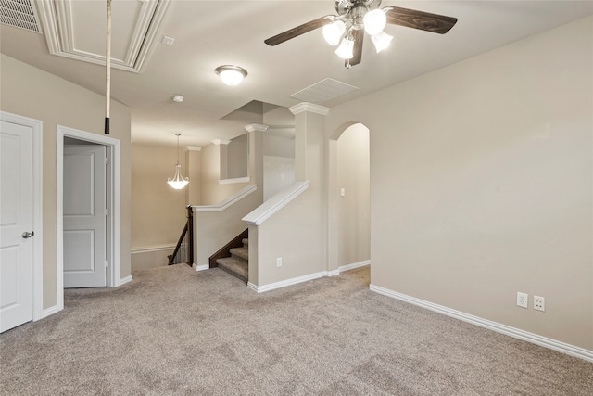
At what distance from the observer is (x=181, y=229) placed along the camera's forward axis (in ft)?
25.4

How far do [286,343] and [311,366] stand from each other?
36 centimetres

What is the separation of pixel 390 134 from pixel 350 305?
81.4 inches

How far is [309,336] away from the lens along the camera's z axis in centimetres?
240

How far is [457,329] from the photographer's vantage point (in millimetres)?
2525

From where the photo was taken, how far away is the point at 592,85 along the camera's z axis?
6.65 feet

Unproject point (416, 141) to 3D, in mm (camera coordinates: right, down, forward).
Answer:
(1354, -638, 3088)

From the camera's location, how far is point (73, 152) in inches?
145

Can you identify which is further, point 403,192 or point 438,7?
point 403,192

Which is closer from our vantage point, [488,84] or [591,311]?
[591,311]

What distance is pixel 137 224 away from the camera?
7039mm

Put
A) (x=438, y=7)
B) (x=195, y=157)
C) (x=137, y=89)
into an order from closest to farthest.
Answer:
1. (x=438, y=7)
2. (x=137, y=89)
3. (x=195, y=157)

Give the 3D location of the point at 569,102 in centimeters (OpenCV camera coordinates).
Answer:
(212, -74, 213)

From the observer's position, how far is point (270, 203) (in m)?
3.71

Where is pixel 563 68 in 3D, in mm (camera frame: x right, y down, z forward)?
(2099, -1019, 2148)

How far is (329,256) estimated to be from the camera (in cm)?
415

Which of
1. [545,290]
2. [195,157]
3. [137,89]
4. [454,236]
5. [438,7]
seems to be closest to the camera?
[438,7]

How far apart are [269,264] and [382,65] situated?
2656mm

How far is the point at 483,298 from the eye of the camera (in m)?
2.59

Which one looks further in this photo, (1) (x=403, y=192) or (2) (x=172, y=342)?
(1) (x=403, y=192)

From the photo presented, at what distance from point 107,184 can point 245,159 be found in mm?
3018

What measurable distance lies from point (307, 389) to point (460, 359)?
47.5 inches

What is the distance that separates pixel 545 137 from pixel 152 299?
425 cm
